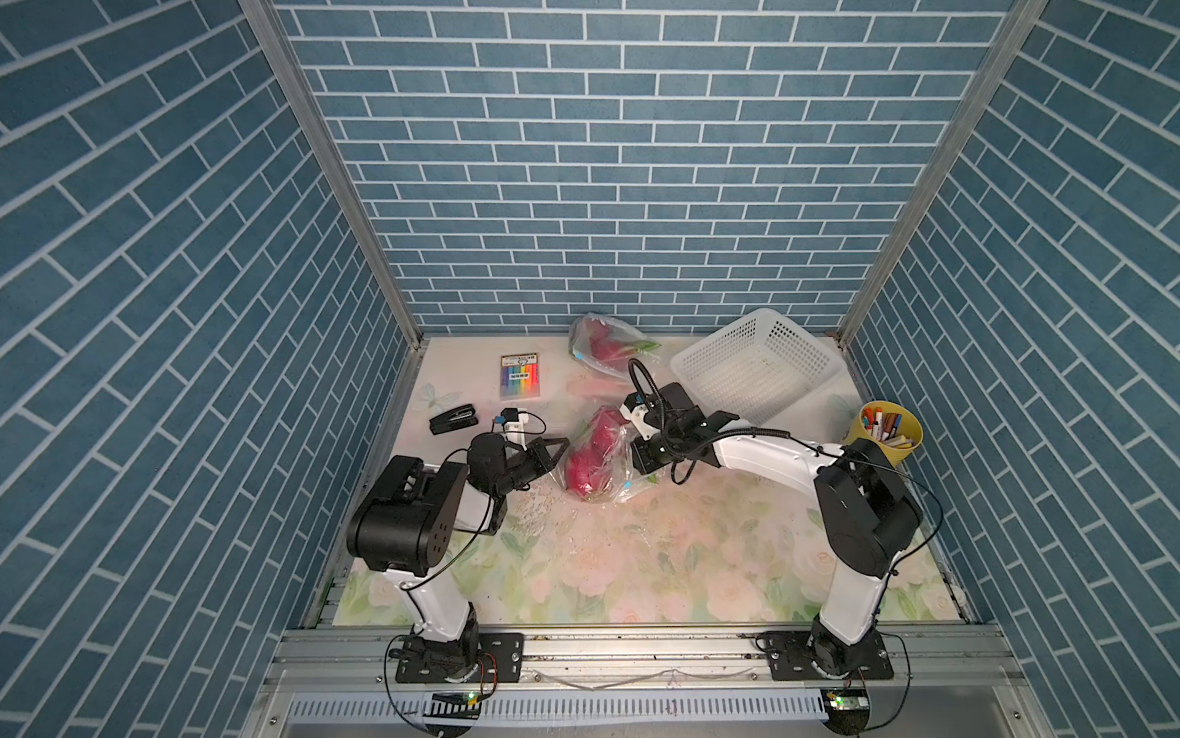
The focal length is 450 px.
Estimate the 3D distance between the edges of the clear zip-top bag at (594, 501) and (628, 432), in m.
0.155
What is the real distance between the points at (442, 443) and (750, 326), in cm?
79.4
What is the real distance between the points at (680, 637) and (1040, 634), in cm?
56.0
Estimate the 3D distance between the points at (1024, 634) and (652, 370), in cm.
80.2
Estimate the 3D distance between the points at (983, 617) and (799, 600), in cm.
33.8
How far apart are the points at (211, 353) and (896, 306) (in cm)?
131.4
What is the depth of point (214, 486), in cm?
63.7
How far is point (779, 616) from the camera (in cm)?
80.1
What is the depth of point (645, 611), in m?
0.803
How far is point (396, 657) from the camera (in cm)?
73.2
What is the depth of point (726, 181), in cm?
93.6
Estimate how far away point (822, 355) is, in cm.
107.6
